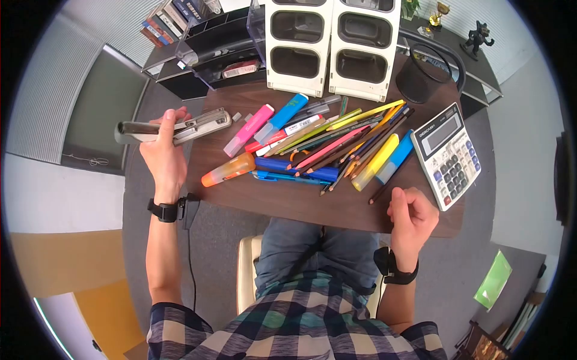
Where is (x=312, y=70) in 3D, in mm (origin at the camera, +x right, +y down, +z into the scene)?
(41, -181, 267)

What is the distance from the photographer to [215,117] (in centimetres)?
30.6

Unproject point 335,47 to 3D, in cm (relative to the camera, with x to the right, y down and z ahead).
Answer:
(7.5, -20.9, 22.9)

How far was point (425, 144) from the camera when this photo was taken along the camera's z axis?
0.809 ft

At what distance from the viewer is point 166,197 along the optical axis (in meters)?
0.26

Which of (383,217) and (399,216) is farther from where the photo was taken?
(383,217)

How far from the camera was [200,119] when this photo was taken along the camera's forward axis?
30.1cm

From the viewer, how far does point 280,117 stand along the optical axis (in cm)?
29.9

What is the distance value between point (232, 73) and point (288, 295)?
1.473ft

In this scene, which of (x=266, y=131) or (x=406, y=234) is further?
(x=266, y=131)

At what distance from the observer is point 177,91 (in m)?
1.10

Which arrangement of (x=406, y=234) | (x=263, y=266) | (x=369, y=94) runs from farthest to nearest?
(x=263, y=266) > (x=369, y=94) > (x=406, y=234)

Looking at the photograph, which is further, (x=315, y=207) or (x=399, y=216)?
(x=315, y=207)

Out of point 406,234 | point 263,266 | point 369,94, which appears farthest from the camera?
point 263,266

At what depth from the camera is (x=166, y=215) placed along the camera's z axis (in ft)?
0.86

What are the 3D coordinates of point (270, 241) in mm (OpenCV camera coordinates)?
(-49, 177, 507)

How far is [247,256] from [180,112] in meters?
0.51

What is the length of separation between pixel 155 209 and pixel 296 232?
0.36 metres

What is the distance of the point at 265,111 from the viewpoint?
317mm

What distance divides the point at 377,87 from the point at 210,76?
0.34 meters

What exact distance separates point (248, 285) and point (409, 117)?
69.3 cm

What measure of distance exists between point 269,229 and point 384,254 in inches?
13.55

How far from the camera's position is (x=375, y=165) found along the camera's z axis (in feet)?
0.89
